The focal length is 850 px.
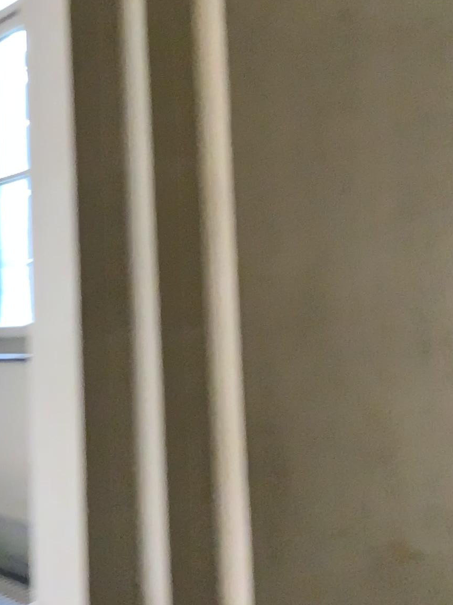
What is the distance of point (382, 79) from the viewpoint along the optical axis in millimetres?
2481

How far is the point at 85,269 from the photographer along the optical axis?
253 cm

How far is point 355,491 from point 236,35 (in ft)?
4.42

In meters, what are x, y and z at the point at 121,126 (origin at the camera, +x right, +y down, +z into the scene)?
(-0.32, -0.54, 2.55)

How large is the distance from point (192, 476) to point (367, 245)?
0.84m

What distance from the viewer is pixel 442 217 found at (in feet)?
8.06

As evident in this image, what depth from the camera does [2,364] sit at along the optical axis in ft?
15.4

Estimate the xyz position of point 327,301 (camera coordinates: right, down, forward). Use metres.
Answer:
(0.29, 0.00, 2.46)

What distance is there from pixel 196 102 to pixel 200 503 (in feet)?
3.87

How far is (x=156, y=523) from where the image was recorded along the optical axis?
97.5 inches

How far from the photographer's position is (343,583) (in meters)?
2.43

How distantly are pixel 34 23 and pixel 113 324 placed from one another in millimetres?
979

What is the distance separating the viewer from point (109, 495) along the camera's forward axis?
101 inches

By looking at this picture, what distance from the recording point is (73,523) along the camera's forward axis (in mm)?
2515

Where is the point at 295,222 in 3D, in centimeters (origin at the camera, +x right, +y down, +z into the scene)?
(20, -23, 245)

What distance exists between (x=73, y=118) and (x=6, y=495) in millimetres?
2733

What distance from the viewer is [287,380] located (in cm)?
243

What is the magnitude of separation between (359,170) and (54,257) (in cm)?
95
